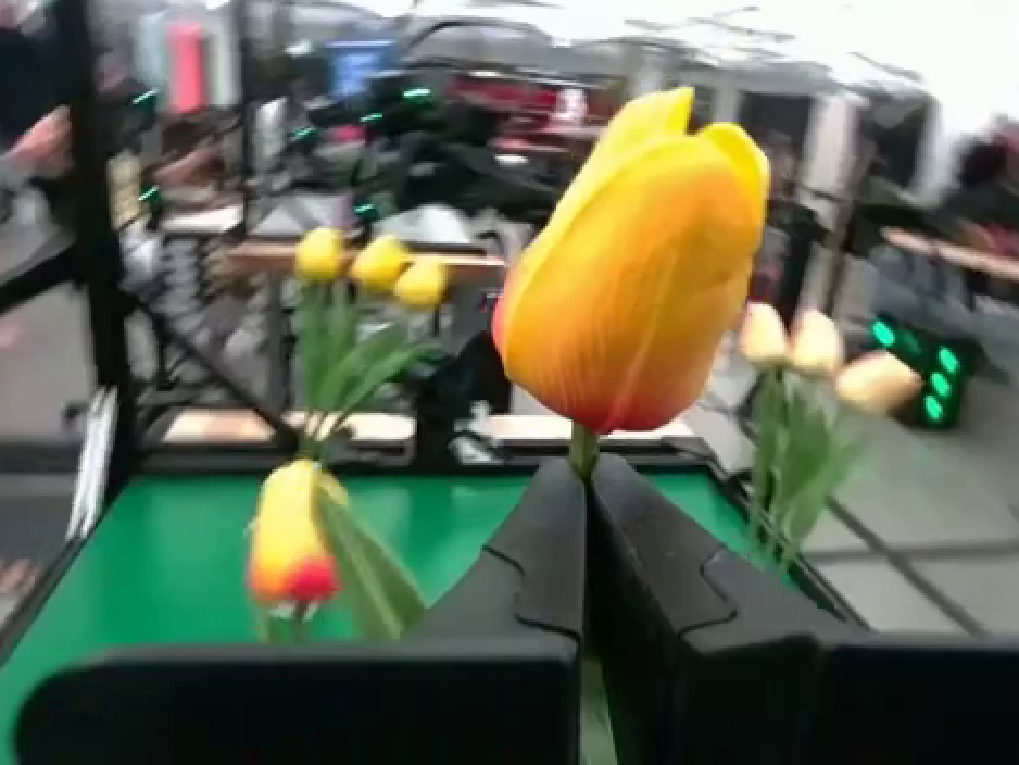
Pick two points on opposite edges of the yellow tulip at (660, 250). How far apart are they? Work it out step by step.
Physical span ≈ 4.6 cm
Opposite edges: (553, 410), (741, 130)
Span in pixels = √((741 − 553)² + (410 − 130)²) = 337 px
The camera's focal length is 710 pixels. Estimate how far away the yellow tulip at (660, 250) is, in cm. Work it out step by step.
Depth = focal length × physical span / span in pixels = 710 × 4.6 / 337 = 9.7 cm
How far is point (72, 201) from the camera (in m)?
0.711
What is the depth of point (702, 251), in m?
0.091
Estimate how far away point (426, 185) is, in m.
0.669
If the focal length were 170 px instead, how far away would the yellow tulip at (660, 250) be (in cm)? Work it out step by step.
Depth = focal length × physical span / span in pixels = 170 × 4.6 / 337 = 2.3 cm
